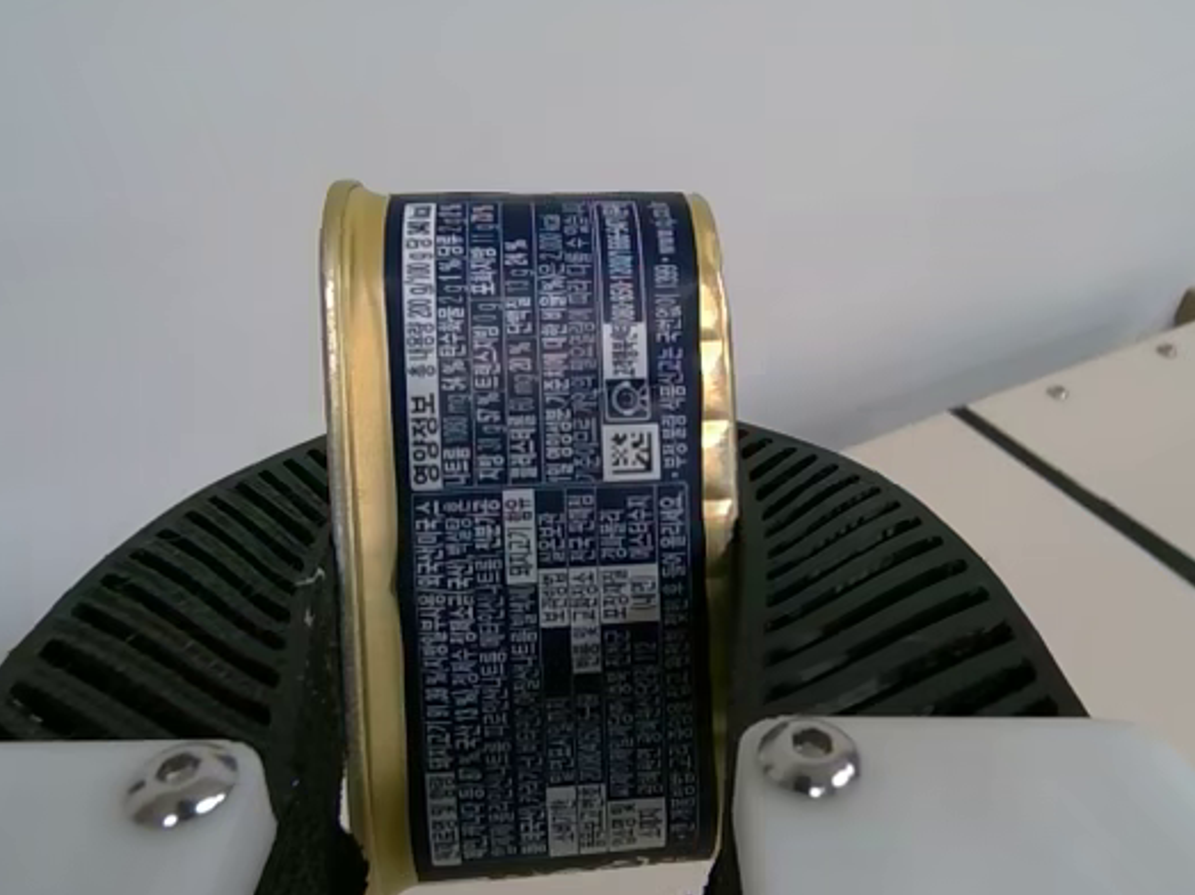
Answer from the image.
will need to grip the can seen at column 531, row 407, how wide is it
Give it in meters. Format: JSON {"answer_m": 0.046}
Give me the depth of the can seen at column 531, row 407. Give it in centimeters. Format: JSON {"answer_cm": 10.2}
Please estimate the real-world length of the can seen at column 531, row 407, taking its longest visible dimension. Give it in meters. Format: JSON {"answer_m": 0.080}
